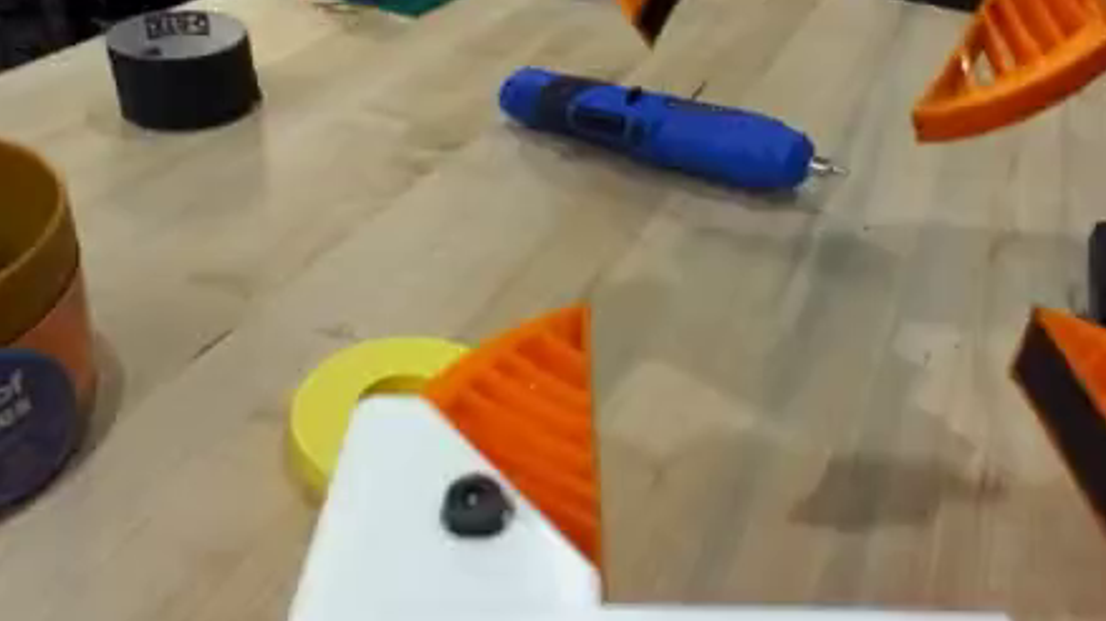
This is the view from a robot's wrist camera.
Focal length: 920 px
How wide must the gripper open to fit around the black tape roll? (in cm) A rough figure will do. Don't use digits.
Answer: eight centimetres
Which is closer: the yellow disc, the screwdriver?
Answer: the yellow disc
